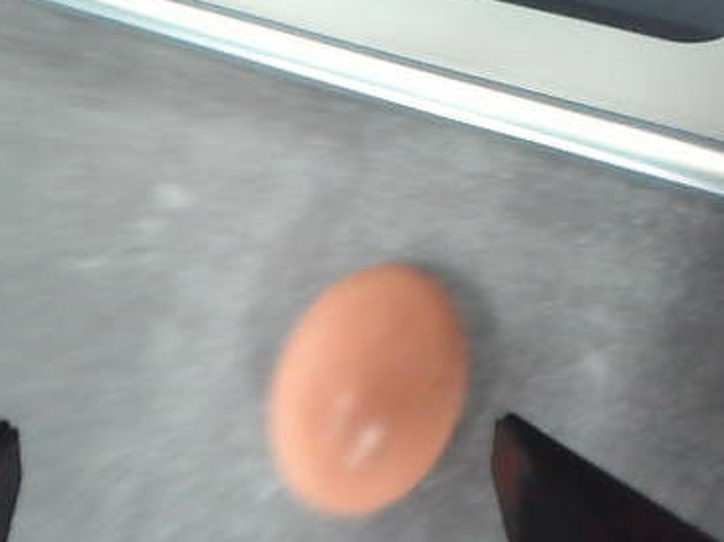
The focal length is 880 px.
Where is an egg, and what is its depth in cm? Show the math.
Location: (371, 387)
Edges: (310, 505), (427, 273)
Apparent size = sqrt((427 - 310)^2 + (505 - 273)^2) = 260 px
True size ≈ 5.9 cm
Distance from the camera = focal length * true size / apparent size = 880 * 5.9 / 260 = 20.0 cm
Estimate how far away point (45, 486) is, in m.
0.234
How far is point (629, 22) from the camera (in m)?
0.173
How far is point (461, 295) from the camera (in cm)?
23.0
